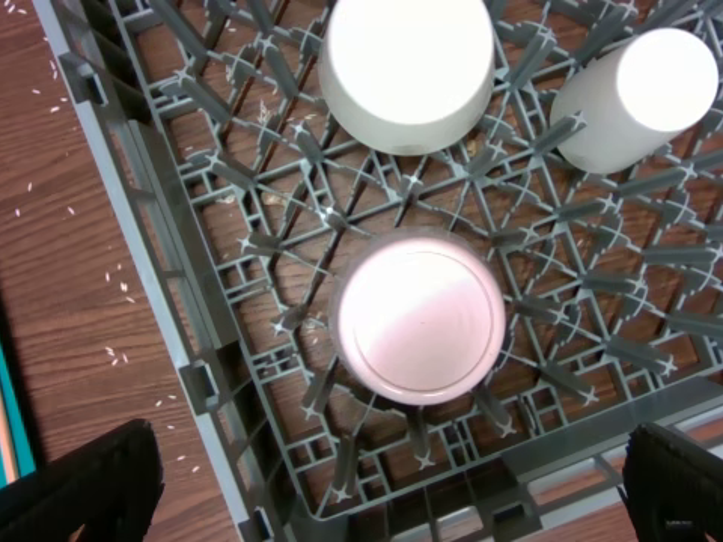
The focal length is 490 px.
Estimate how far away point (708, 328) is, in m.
0.34
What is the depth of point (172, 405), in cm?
37.7
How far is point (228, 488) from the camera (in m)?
0.28
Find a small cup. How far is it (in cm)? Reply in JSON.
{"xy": [405, 65], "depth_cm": 28.1}
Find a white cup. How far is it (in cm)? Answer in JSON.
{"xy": [640, 92], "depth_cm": 26.0}
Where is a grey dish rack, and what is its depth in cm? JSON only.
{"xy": [684, 271], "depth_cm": 37.0}
